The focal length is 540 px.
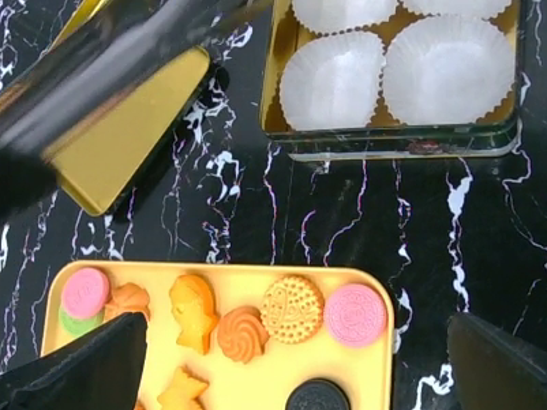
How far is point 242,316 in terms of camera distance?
393 millimetres

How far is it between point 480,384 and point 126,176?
41.2 centimetres

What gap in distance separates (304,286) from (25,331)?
28.5 centimetres

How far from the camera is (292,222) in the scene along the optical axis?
1.346ft

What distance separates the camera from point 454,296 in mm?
348

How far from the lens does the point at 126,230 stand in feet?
1.56

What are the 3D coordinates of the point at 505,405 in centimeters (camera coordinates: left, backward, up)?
(-4.7, -10.3, -4.1)

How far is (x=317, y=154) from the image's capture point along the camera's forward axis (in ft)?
1.31

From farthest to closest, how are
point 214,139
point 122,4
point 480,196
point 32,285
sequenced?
1. point 32,285
2. point 214,139
3. point 480,196
4. point 122,4

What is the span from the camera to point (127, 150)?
49.0cm

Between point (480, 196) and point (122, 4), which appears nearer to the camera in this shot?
point (122, 4)

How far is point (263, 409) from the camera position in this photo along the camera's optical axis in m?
0.38

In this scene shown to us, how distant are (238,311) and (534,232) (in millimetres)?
214

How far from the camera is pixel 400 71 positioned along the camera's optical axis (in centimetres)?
37.8

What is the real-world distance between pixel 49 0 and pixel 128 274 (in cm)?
31.8

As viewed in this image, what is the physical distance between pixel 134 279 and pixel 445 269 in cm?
25.5

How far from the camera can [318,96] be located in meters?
0.41

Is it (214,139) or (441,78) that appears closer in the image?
(441,78)

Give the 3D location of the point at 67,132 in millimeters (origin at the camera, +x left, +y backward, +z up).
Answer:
(86, -231, 30)

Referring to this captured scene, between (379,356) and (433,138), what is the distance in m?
0.15

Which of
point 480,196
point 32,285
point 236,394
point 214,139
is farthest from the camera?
point 32,285

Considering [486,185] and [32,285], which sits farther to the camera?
[32,285]

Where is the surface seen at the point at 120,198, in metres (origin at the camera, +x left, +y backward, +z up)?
(0.133, -0.477, 0.005)
